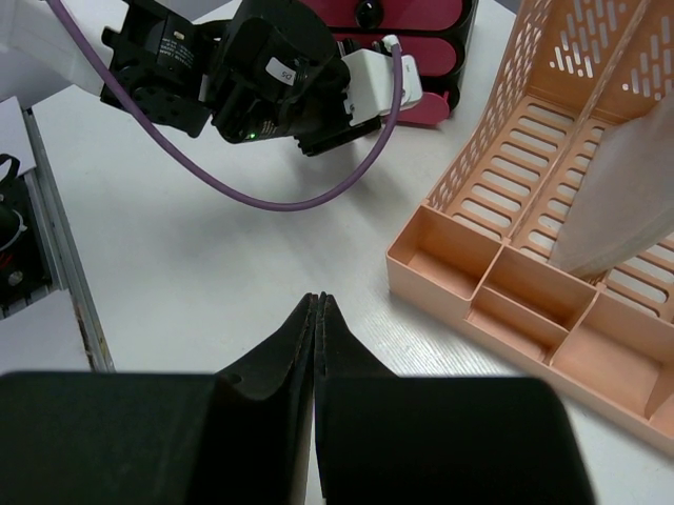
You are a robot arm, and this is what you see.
How much distance separates the camera from the desk at 212,264 in metres? Digits only. -> 0.493
Between the desk at 212,264 and the orange file organizer at 506,285, how far is it in metres? Digits only. -> 0.328
Going by depth from the camera, is pixel 166,350 the nearer one relative to pixel 600,327? Reply YES or NO. -> NO
